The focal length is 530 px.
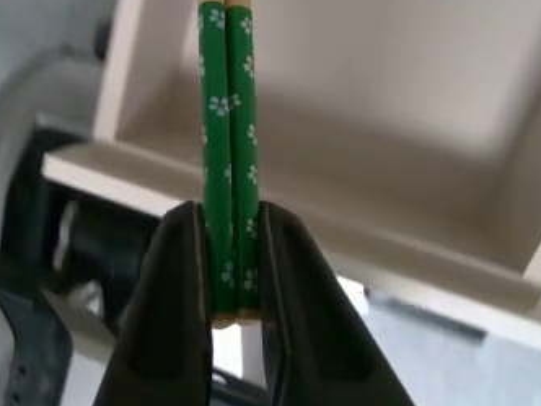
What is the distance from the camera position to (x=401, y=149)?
0.54 metres

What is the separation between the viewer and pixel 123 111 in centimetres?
43.8

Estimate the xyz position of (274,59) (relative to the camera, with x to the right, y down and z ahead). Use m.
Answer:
(0.001, -0.139, 0.530)

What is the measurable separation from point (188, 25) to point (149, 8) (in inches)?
3.43

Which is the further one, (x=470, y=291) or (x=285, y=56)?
(x=285, y=56)

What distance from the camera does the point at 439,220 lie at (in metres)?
0.52

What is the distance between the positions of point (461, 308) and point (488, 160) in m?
0.21

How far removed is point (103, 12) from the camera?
871 mm

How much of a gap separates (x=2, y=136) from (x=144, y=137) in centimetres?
34.0

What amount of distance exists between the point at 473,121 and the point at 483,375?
0.56 m

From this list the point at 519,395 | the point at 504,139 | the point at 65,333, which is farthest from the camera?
the point at 519,395

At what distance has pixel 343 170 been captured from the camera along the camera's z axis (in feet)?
1.80

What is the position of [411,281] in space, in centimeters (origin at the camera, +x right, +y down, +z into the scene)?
(8.9, 5.1, 36.1)

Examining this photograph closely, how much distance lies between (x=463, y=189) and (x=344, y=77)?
0.507ft

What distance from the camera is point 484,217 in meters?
0.53

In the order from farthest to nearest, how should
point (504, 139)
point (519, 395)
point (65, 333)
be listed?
1. point (519, 395)
2. point (504, 139)
3. point (65, 333)

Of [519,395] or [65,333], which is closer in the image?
[65,333]

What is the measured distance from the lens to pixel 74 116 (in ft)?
2.23

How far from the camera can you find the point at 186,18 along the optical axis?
508 mm

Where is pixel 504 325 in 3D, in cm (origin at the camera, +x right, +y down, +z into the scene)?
(14.6, 7.8, 36.0)

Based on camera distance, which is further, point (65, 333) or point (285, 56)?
point (285, 56)

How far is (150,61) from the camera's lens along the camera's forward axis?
0.47m

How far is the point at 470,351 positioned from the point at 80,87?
731 mm
